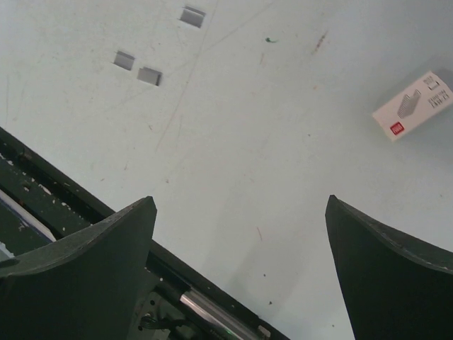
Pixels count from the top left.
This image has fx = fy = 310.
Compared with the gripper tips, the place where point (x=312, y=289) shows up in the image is lower.
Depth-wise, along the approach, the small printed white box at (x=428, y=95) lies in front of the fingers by 4.4 inches.
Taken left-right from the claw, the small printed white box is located 5.8 inches to the right.
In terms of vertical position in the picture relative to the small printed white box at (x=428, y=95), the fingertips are further down.
